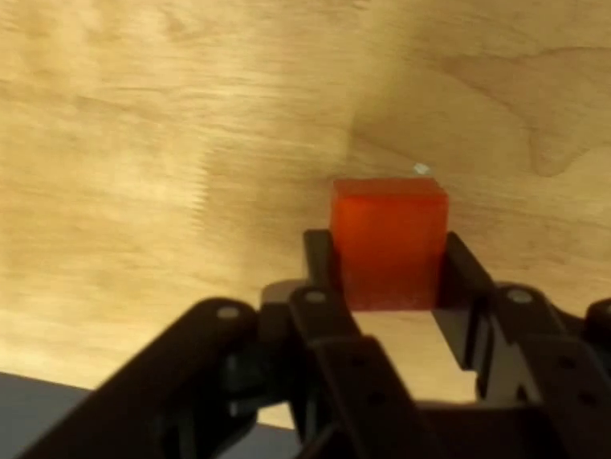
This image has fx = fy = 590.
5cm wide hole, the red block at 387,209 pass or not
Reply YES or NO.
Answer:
YES
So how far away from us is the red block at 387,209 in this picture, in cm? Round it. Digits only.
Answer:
15
